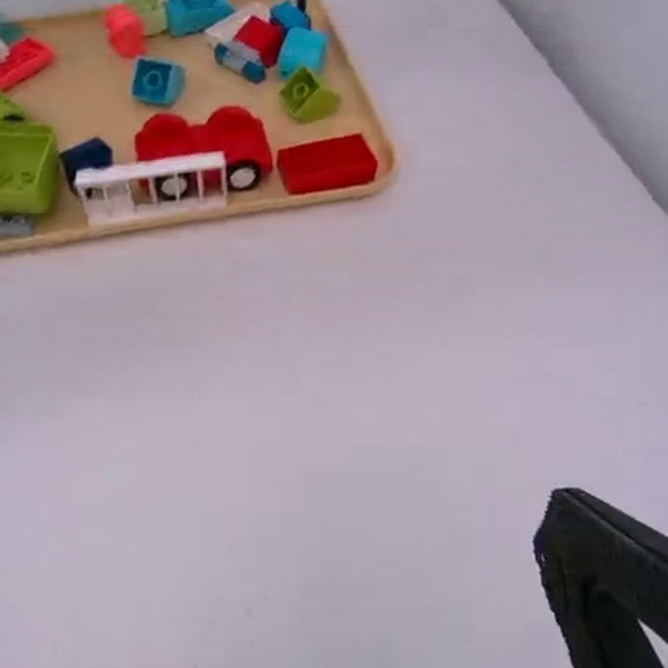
To fit around the block @ (157, 79), the fingers should spread 39 mm.
The estimated distance from the block @ (157, 79) to the red vehicle @ (233, 133) is 99 mm.
The image puts the block @ (157, 79) at a depth of 480 mm.
